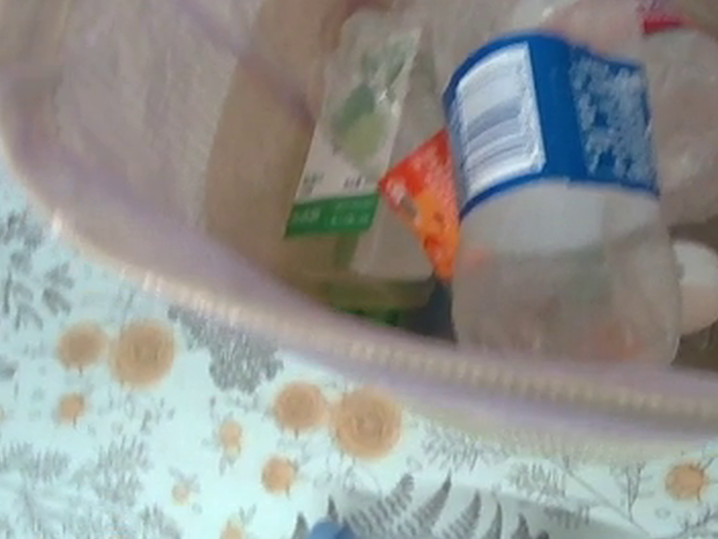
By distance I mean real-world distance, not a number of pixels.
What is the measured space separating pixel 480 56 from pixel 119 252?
0.10 metres

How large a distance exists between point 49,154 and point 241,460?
0.986ft

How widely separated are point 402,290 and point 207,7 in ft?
0.42

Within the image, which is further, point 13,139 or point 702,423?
point 13,139

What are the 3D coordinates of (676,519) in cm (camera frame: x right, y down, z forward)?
(16.4, 12.9, 39.7)

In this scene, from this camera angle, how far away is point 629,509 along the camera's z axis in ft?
1.33

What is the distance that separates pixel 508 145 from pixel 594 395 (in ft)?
0.26

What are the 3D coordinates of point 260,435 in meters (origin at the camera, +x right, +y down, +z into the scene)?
(-0.056, 0.095, 0.466)

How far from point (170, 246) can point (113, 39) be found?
0.08 m

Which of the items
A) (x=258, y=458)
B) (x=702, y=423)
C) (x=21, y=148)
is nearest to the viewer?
(x=702, y=423)

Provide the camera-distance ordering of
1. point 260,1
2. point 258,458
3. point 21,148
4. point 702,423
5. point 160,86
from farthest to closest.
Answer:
point 258,458 → point 260,1 → point 160,86 → point 21,148 → point 702,423

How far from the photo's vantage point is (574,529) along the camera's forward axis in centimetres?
40.7

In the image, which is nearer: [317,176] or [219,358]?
[317,176]

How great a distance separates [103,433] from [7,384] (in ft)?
0.25

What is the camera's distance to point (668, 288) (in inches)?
7.78

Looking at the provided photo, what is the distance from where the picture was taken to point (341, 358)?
0.506 feet

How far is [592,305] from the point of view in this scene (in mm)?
189

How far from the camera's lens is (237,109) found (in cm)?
30.6

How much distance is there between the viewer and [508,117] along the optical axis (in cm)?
19.9

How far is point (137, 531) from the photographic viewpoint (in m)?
0.46

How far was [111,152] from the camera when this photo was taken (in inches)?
8.97

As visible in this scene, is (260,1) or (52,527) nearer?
(260,1)

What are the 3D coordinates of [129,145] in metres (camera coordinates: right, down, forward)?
(-0.065, -0.035, 0.239)
